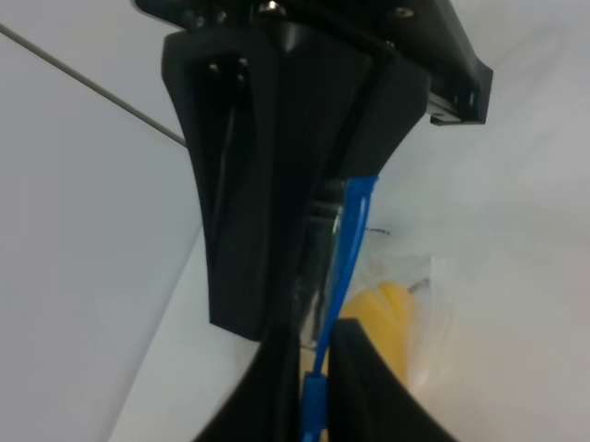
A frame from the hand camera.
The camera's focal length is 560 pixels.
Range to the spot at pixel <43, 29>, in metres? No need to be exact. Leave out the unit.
0.55

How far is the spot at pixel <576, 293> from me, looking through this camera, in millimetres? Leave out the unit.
266

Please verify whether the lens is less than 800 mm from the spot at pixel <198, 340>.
Yes

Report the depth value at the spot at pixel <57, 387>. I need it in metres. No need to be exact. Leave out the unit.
0.52

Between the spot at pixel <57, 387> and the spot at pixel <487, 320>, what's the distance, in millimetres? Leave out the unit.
402

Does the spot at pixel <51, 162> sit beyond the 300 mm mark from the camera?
Yes

